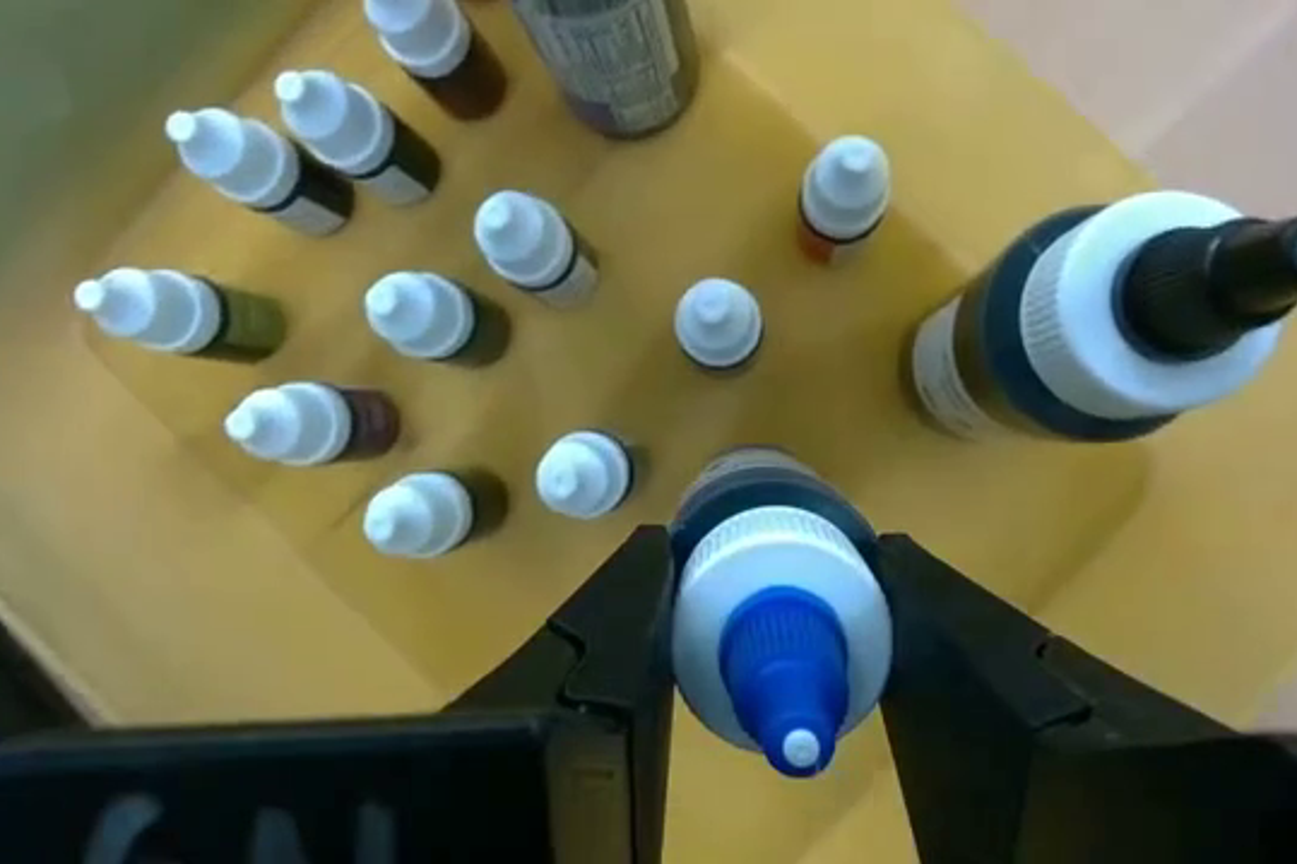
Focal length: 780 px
<question>How wide do my fingers need to spread to hold the blue cap?</question>
<answer>0.5 inches</answer>
<question>How far away from the viewer does the blue cap sit?</question>
<answer>3.0 inches</answer>
<question>Calculate the distance from the taller dark bottle at (x=614, y=44) to the dark nozzle at (x=1218, y=277).</question>
<answer>4.5 inches</answer>
